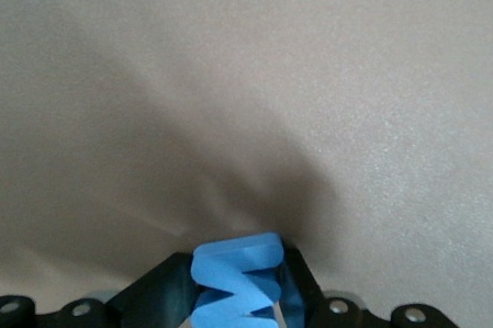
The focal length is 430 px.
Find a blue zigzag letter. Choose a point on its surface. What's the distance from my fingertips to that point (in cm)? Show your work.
Where the fingertips would meet: at (235, 282), depth ≈ 16.4 cm
Blue zigzag letter: at (235, 266), depth ≈ 13.9 cm
Ahead = object depth − fingertip depth = 13.9 − 16.4 = -2.5 cm
Right of the fingertips ≈ 0.2 cm
Down from the fingertips ≈ -1.5 cm
Straight-line distance = √(ahead² + right² + down²) = √((-2.5)² + 0.2² + (-1.5)²) = 2.9 cm
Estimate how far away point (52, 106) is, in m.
0.133
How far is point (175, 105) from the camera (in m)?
0.136
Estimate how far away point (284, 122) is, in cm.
13.9
